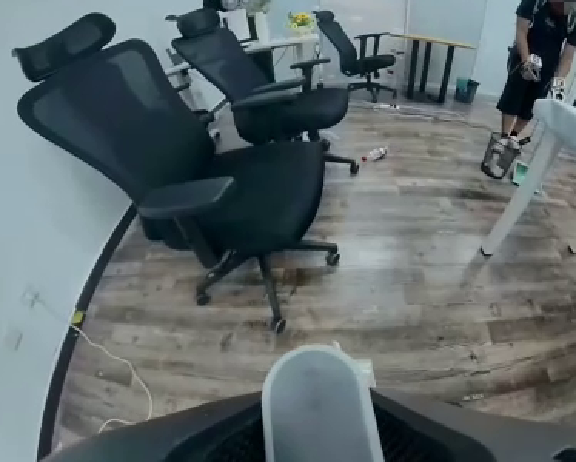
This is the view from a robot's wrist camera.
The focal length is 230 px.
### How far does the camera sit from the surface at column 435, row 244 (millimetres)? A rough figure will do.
994

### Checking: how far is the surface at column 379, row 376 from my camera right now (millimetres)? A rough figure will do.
661

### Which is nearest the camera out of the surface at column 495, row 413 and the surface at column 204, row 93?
surface at column 495, row 413

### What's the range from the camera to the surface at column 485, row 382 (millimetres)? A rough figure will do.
536

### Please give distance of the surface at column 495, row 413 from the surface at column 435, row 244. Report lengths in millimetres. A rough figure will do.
785

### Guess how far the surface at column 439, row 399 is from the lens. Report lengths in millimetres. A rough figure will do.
549

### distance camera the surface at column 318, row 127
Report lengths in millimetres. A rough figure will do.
1087

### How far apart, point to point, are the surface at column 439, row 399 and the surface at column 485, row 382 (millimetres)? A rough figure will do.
204

